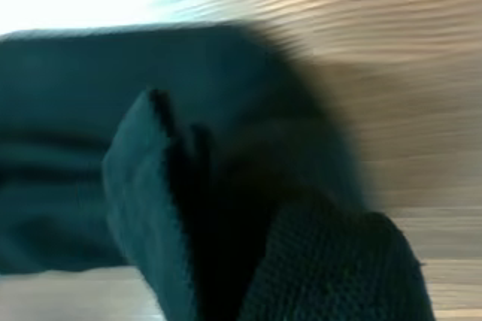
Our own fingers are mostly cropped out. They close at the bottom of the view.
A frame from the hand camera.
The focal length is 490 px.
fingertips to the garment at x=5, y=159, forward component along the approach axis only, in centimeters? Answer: 17.5
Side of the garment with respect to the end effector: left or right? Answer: left
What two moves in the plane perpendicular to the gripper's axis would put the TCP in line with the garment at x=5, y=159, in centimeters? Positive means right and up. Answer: (-14.8, -5.3)
